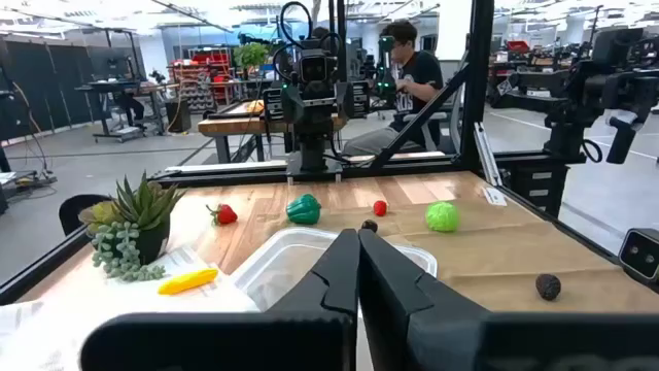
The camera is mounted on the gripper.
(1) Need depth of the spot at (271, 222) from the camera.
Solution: 57.0 cm
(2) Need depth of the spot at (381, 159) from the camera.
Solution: 76.8 cm
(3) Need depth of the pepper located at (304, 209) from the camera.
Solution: 54.3 cm
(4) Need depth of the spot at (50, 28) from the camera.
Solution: 448.9 cm
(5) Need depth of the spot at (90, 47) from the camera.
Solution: 462.4 cm
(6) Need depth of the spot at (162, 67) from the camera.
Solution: 488.9 cm
